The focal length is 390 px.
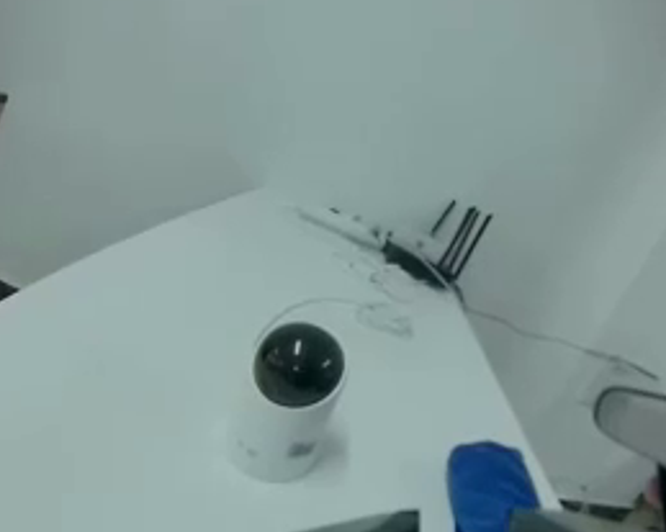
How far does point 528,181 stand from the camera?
3.502 feet

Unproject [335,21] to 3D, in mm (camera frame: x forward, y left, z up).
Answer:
(1001, 21, 660)

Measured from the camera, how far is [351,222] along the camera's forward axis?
1.060 meters

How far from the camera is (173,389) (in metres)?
0.318

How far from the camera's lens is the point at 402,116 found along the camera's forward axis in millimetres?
1061

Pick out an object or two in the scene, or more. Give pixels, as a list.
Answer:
- cloth [492,507]

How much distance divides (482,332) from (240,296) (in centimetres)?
84.7

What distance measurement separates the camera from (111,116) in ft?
3.647

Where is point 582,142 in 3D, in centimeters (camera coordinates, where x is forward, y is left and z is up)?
(100.9, -73.3, 40.7)

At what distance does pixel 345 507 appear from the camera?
25.8 cm

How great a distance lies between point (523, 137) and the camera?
3.392 ft

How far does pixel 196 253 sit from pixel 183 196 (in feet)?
2.186

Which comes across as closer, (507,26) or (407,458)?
(407,458)

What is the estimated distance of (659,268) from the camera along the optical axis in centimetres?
89.8

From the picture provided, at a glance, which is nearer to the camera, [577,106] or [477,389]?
[477,389]

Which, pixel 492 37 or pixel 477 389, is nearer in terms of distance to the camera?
pixel 477 389

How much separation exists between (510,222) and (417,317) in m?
0.616

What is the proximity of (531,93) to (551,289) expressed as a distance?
2.085ft
